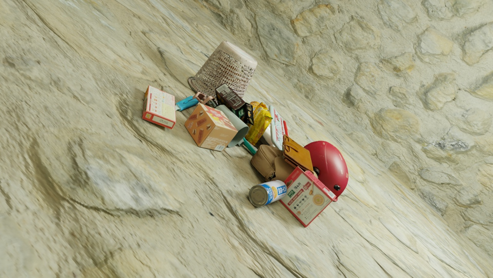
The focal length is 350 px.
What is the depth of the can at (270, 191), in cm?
90.2
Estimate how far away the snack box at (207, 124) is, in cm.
95.6
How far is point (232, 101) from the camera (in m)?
1.080
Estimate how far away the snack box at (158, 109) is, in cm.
90.3
